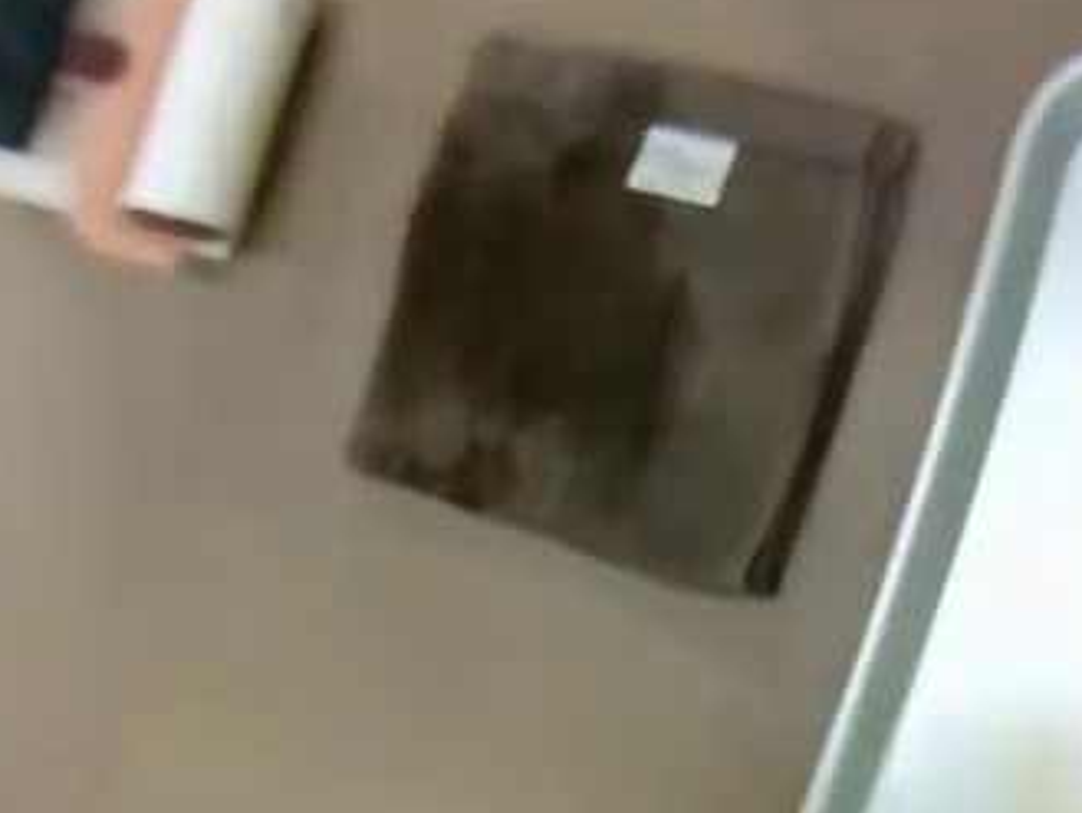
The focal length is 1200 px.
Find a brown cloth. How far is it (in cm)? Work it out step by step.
Position in the image: (613, 373)
Edges: (556, 538), (701, 73)
Size in the image = sqrt((701 - 556)**2 + (538 - 73)**2) = 487 px
Physical size ~ 16.4 cm
Distance from the camera = focal length * physical size / size in the image = 1200 * 16.4 / 487 = 40.4 cm
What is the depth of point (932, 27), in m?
0.359
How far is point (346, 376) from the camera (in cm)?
44.0
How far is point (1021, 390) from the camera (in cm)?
34.9
